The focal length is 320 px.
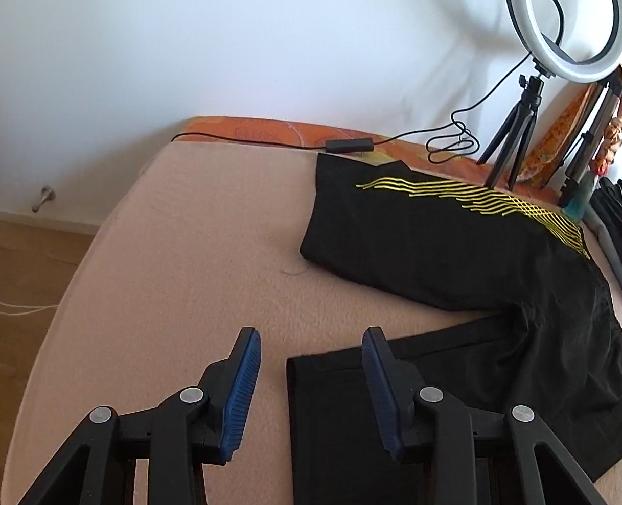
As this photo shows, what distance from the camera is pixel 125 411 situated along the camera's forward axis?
166mm

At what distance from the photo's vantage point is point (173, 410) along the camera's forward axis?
68 millimetres

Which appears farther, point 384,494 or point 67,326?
point 67,326

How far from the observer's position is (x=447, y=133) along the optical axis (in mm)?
456

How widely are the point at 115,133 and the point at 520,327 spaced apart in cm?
66.9

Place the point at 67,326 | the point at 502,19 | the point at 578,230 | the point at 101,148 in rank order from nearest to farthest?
1. the point at 67,326
2. the point at 502,19
3. the point at 578,230
4. the point at 101,148

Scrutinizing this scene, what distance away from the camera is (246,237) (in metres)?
0.284

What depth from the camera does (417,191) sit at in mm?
367

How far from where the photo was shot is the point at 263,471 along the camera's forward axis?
6.20 inches

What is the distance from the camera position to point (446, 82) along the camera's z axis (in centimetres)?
39.3

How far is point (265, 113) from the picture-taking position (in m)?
0.459

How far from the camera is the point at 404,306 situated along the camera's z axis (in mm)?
253

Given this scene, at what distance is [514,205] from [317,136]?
0.307 metres

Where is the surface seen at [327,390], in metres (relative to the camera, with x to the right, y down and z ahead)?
(0.011, 0.091, 0.195)

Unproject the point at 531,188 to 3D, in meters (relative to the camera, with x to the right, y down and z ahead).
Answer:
(0.397, -0.117, 0.459)

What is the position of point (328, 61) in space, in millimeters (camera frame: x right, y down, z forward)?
(25, -274, 390)

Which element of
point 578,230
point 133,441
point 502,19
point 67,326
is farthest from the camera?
point 578,230

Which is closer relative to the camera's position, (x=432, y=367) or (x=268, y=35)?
(x=432, y=367)

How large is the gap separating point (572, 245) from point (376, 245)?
13.62 inches

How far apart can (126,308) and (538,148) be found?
639mm

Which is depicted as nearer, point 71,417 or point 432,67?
point 71,417

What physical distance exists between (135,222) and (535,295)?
0.418m

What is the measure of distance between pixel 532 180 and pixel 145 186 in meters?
0.612
